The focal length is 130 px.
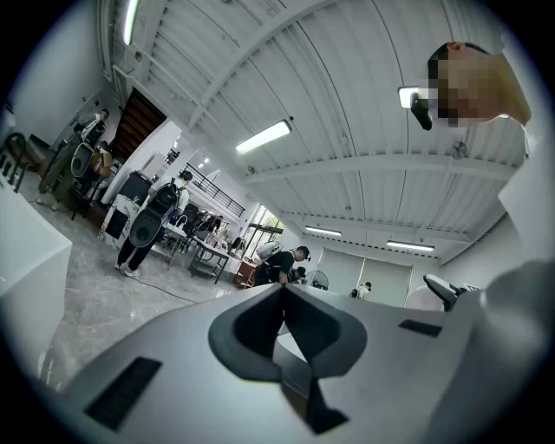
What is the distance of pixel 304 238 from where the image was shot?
17.100 feet

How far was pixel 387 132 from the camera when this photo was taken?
1.17 meters

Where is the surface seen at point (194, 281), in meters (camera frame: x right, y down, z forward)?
(-1.796, 1.286, 2.330)

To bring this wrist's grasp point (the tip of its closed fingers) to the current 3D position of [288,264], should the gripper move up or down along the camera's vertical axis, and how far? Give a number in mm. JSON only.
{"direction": "down", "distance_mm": 609}

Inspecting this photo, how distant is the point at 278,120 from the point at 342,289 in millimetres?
4966

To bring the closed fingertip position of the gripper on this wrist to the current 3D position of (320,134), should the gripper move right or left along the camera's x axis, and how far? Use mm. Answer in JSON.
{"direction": "right", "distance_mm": 580}

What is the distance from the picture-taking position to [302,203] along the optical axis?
3644 millimetres

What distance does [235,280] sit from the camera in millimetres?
3651

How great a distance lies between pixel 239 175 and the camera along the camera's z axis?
3.44 metres

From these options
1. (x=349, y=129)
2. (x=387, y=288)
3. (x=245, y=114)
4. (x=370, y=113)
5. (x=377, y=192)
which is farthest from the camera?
(x=387, y=288)

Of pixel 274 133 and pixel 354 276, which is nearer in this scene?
pixel 274 133

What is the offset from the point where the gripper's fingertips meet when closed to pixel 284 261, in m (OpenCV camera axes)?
(0.065, 0.558, 1.789)

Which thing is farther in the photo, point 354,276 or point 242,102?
point 354,276

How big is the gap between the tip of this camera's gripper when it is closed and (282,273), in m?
1.87

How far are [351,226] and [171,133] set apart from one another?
5.57m

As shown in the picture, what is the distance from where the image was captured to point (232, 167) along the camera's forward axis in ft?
10.68

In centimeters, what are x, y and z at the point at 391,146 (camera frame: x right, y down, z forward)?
(148.7, -98.3, 129.4)

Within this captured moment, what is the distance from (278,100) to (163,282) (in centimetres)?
321.2

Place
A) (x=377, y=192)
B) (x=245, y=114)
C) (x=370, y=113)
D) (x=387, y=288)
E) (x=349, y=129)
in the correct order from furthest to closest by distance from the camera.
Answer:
(x=387, y=288), (x=377, y=192), (x=245, y=114), (x=349, y=129), (x=370, y=113)

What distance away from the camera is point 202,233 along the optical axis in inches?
120.63

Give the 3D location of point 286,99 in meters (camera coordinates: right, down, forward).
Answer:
(0.087, -1.602, 1.361)

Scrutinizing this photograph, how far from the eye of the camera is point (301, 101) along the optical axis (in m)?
1.33

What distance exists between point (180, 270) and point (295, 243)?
12.310 ft

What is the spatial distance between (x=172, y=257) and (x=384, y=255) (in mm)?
6058

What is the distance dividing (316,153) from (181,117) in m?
3.01

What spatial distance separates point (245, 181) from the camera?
11.351ft
